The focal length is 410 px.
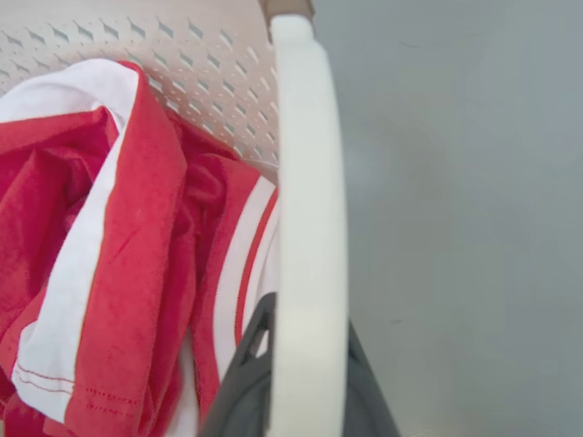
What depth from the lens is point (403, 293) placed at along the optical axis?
1.210 ft

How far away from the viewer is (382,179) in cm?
40.1

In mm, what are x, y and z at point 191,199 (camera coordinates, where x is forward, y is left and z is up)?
(194, 47, 9)

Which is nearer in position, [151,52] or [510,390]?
[151,52]

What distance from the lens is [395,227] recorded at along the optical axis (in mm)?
386

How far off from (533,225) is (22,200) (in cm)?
36.9

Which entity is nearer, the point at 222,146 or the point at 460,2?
the point at 222,146

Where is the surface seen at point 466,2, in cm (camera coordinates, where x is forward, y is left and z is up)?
(41.5, -17.0, 21.0)

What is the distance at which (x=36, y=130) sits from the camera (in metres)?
0.188

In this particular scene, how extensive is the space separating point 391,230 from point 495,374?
154 millimetres

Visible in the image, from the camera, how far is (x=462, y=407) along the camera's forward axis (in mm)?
330

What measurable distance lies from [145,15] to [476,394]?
1.156 feet

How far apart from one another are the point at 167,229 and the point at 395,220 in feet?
0.862

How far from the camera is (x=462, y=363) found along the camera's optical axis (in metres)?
0.339

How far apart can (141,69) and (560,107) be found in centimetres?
35.3

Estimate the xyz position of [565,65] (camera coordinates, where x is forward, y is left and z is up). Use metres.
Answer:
(0.373, -0.244, 0.136)

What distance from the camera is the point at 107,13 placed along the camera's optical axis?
18.0 centimetres

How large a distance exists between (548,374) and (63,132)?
1.238ft

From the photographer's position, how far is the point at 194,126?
213mm

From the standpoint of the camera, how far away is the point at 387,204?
1.291 ft

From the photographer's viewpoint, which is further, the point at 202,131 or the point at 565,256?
the point at 565,256
